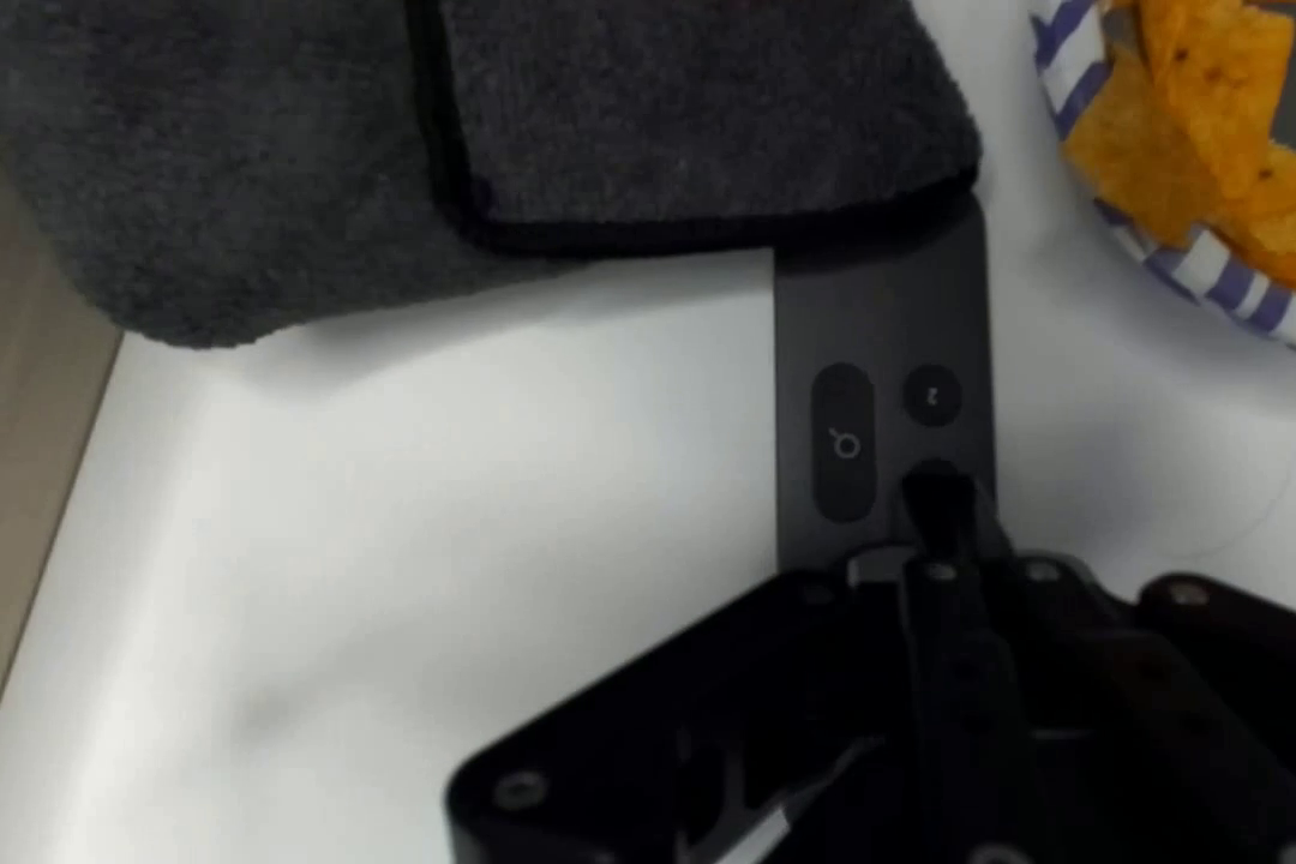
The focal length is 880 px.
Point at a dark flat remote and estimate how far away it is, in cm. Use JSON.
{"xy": [888, 313], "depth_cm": 18.3}
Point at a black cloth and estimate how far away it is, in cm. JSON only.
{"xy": [708, 120], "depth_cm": 15.1}
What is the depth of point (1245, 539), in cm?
19.5
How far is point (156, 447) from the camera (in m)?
0.17
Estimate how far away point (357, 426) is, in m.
0.17
